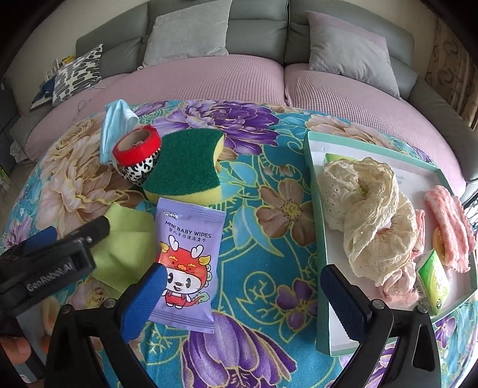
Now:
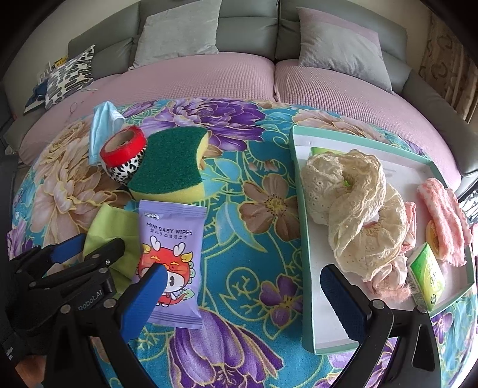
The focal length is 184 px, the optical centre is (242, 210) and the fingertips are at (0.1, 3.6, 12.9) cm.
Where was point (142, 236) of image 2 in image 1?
[160, 235]
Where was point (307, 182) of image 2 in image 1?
[324, 188]
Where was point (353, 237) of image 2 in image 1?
[368, 243]
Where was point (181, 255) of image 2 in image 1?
[199, 258]
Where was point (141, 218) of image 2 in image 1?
[159, 216]
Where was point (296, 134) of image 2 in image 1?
[311, 140]
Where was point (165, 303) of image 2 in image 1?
[178, 305]
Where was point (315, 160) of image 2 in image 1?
[331, 167]
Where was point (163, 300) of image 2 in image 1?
[177, 302]
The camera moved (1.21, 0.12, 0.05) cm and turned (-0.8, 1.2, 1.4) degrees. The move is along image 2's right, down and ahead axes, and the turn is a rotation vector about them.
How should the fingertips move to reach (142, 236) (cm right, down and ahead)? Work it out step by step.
In image 1: (160, 235)
Lens distortion: too large to triangulate
Estimated depth ≈ 12.8 cm
Right of the camera ≈ -7.8 cm
Down from the camera ≈ 2.0 cm
Offset = (right, down, depth) − fingertips = (-7.8, 2.0, 12.8) − (0.1, 3.6, 12.9) = (-7.9, -1.6, -0.1) cm
Between the fingers? no
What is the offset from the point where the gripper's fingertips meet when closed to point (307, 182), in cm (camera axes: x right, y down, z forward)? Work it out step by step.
In image 1: (324, 188)
Lens distortion: too large to triangulate
Estimated depth ≈ 14.4 cm
Right of the camera ≈ 5.4 cm
Down from the camera ≈ -2.4 cm
Offset = (right, down, depth) − fingertips = (5.4, -2.4, 14.4) − (0.1, 3.6, 12.9) = (5.3, -6.0, 1.5) cm
Between the fingers? no
